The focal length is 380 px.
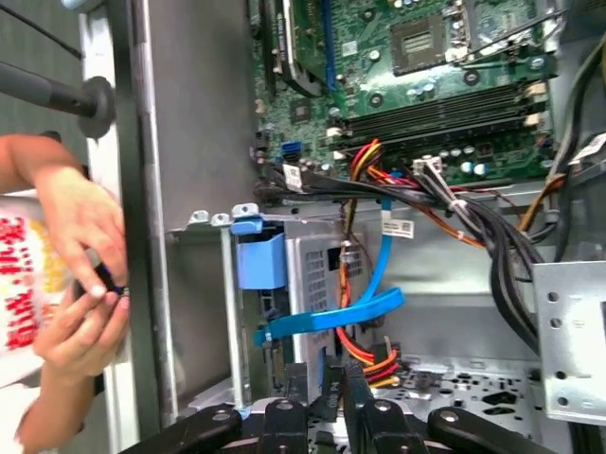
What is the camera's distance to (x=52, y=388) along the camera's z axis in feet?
1.69

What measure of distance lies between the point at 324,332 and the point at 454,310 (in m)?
0.13

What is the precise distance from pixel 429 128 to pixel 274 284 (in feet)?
0.60

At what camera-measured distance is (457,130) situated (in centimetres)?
26.4

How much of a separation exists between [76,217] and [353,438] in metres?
0.45

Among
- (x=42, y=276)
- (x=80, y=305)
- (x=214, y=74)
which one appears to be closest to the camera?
(x=214, y=74)

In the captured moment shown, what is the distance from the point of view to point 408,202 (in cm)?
26.3

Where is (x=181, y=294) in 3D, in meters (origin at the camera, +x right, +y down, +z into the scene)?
(-0.085, 0.045, 0.266)

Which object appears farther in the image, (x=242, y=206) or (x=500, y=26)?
(x=500, y=26)

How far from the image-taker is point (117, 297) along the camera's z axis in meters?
0.46

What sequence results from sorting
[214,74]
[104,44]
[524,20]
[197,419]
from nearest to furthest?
[197,419] → [524,20] → [214,74] → [104,44]

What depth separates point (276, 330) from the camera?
6.36 inches

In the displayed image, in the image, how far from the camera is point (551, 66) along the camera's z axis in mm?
263

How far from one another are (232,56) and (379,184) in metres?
0.20

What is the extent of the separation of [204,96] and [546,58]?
0.836 feet

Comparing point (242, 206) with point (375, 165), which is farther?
point (375, 165)

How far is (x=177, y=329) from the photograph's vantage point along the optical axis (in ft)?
0.84

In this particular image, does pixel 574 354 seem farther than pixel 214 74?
No

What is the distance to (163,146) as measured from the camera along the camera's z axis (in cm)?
25.2

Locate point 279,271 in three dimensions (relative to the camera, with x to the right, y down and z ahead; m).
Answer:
(-0.012, 0.023, 0.209)

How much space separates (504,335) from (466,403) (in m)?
0.07

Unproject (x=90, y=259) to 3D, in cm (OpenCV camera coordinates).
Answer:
(-25.1, 3.4, 44.5)

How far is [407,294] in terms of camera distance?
0.33 m
